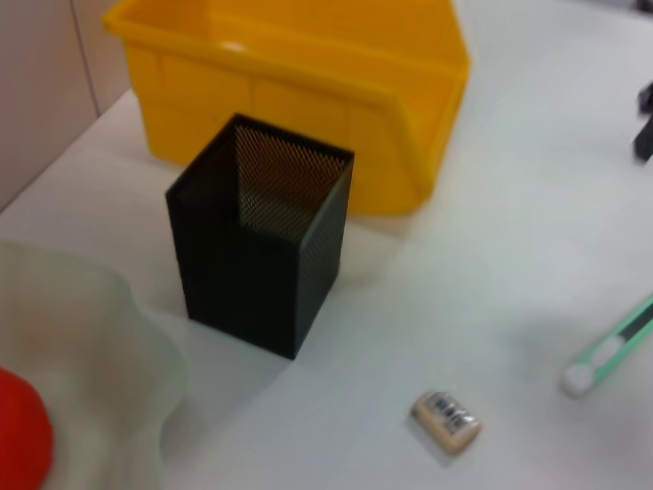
Given the spot at pixel <223, 58> and the pen holder near <265, 245>, the farther one from the lens is the spot at pixel <223, 58>.
As the crow flies, the pen holder near <265, 245> to the fruit plate near <92, 346> is 4.7 in.
Seen from the camera, the fruit plate near <92, 346> lies at a depth of 13.3 in.
